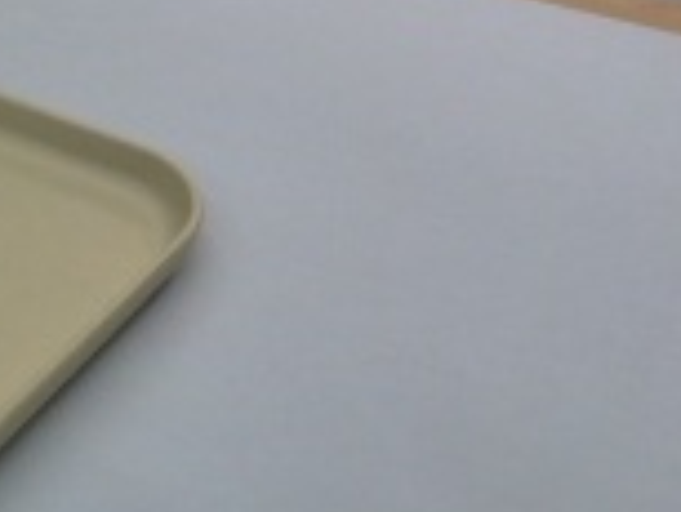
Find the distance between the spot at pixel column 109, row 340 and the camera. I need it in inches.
9.3in
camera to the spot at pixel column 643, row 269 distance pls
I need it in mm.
296mm
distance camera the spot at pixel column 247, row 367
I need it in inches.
9.3in
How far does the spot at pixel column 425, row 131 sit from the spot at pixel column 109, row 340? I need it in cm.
15.2cm
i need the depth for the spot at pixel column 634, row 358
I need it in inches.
10.4in
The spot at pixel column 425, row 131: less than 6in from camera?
No
